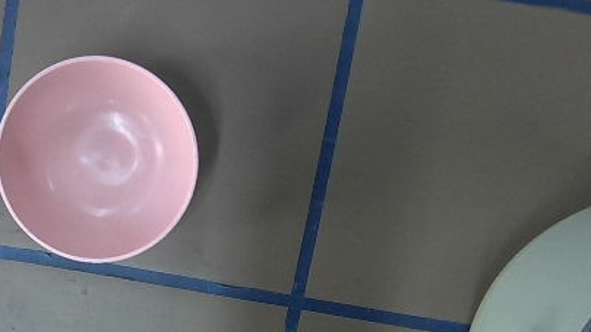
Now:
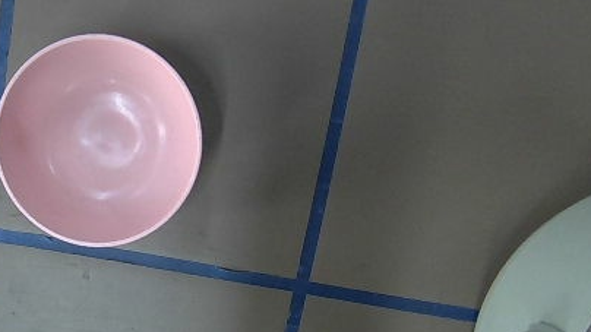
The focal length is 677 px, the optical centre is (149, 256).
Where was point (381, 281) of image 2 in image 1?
[374, 296]
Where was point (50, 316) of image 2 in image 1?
[49, 331]
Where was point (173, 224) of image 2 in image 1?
[170, 240]
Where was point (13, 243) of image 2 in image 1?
[13, 259]
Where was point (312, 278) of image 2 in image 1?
[306, 294]
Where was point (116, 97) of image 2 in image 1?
[114, 116]
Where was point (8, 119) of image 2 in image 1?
[8, 137]
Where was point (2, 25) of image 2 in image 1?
[3, 47]
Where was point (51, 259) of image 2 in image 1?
[51, 275]
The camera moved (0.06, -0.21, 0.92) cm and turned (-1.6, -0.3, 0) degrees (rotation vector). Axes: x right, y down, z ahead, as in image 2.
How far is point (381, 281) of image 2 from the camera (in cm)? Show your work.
In image 1: (374, 296)
Lens distortion: small
With the camera's turn undone = (374, 296) rotated by (1.6, 0.3, 0) degrees = (378, 277)
Parallax in y = 277 - 281 = -4 px, too small to triangulate
Depth ~ 49.0 cm
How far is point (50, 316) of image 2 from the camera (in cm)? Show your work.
In image 1: (49, 331)
Lens distortion: small
With the camera's turn undone = (49, 331) rotated by (1.6, 0.3, 0) degrees = (53, 312)
Parallax in y = 312 - 316 = -4 px, too small to triangulate
Depth ~ 51.1 cm
